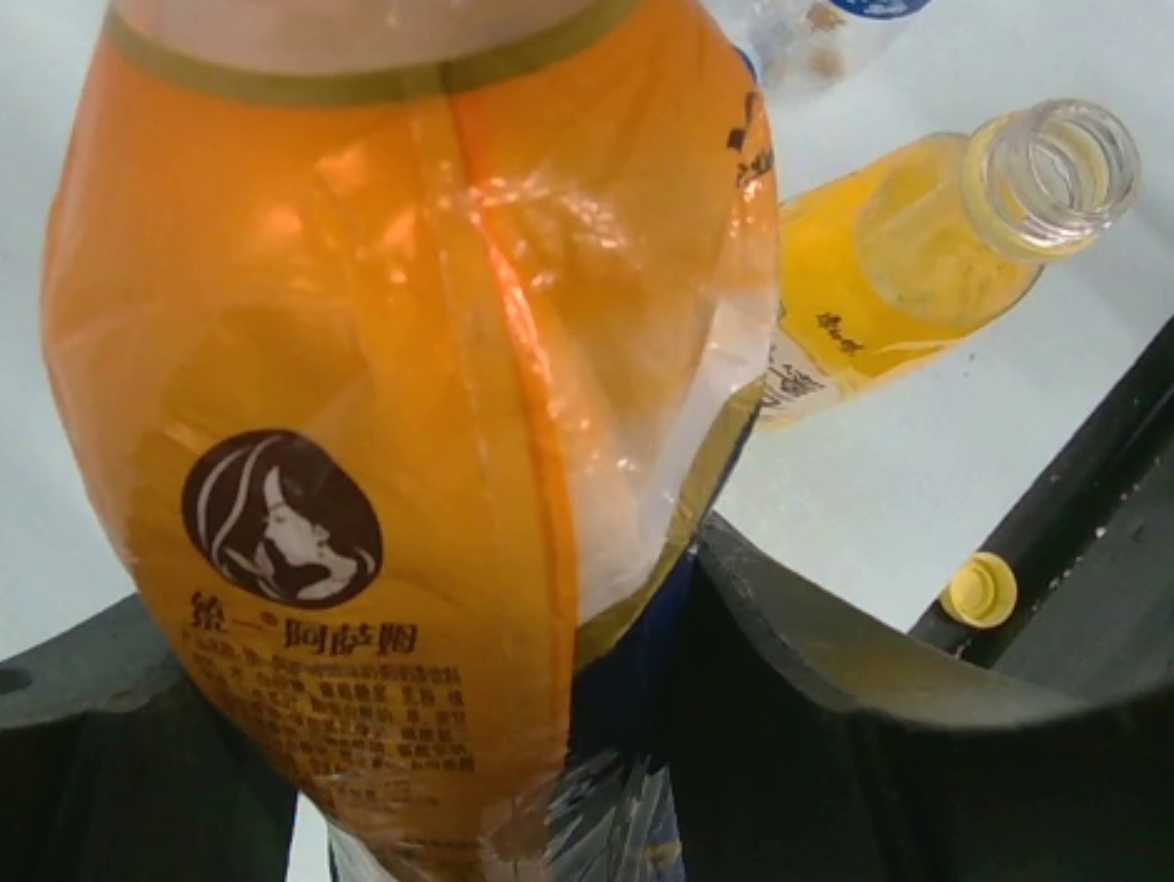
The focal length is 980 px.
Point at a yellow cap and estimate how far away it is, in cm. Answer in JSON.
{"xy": [982, 595], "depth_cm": 40.5}
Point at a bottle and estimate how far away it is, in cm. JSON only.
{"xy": [917, 248], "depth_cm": 21.8}
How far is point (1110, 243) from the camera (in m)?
0.443
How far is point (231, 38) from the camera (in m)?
0.070
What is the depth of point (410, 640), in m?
0.076
